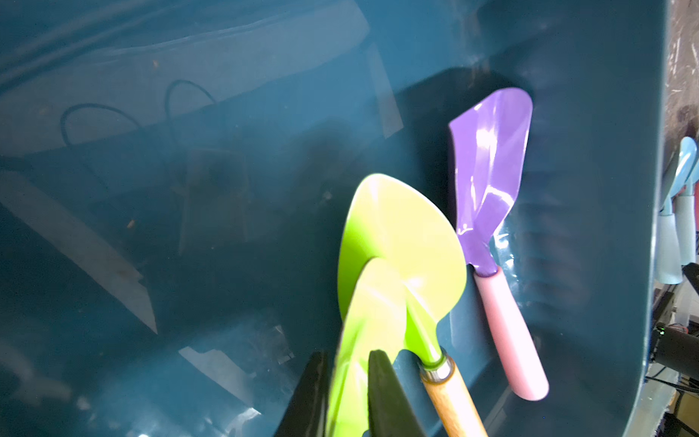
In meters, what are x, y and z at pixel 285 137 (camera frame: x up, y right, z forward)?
(0.030, -0.025, 0.099)

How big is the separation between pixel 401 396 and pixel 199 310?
7.7cm

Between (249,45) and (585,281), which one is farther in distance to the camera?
(585,281)

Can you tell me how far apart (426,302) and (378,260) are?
4.6 centimetres

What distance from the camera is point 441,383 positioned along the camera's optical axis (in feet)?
0.474

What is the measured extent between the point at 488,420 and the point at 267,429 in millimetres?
187

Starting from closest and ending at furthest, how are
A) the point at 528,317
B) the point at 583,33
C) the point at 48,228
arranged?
the point at 48,228, the point at 583,33, the point at 528,317

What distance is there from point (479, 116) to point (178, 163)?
129mm

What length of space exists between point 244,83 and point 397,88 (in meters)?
0.067

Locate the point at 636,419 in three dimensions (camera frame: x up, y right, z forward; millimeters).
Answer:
(-131, 200, 177)

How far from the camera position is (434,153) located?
13.9 cm

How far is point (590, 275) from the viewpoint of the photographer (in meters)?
0.162

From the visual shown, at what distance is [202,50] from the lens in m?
0.082

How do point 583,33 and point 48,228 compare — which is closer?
point 48,228

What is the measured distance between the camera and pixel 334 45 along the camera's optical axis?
10.1cm

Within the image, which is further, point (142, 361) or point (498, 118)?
point (498, 118)

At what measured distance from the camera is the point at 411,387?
167 mm

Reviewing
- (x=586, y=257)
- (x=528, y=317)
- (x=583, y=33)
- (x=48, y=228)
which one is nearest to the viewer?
(x=48, y=228)

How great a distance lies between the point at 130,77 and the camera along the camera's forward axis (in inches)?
2.95

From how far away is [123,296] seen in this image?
83 mm

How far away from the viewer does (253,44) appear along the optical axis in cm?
8.8

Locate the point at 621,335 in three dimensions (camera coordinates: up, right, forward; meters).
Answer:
(-0.073, 0.180, 0.169)
